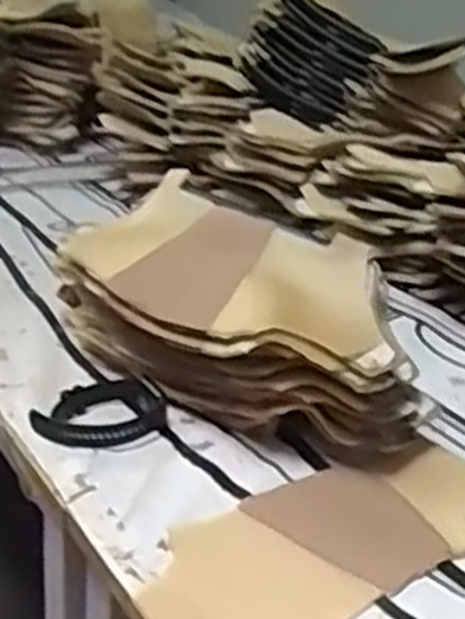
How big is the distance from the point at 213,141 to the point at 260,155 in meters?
0.139

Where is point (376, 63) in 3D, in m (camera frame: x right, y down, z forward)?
(0.182, -0.311, 1.141)

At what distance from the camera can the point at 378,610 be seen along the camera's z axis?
547 mm

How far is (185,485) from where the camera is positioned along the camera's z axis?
659mm

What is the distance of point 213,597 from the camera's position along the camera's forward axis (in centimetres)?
54.0

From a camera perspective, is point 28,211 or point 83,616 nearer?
point 83,616

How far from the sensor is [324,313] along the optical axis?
0.694 m

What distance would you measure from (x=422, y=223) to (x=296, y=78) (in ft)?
1.409

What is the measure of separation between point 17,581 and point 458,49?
3.841ft

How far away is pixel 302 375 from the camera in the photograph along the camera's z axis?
674 mm

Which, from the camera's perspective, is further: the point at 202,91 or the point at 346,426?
the point at 202,91

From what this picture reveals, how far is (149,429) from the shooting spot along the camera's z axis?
0.717 metres

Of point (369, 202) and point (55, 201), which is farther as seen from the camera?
point (55, 201)

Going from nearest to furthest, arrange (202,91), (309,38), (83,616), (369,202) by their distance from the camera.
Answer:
(83,616), (369,202), (309,38), (202,91)

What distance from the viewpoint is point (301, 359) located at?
0.660 metres

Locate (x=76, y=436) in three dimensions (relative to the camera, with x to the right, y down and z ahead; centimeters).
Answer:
(-12.1, 9.8, 70.2)

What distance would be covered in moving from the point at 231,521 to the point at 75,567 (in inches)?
4.88

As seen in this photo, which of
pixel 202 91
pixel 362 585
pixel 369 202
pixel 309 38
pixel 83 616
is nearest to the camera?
pixel 362 585

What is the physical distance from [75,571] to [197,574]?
0.128 meters

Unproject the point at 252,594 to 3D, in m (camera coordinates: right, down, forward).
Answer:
(0.012, 0.173, 0.547)

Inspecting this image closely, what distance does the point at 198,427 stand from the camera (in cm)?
73.4

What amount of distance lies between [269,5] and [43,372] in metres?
0.680

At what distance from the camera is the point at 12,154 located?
156.9 centimetres
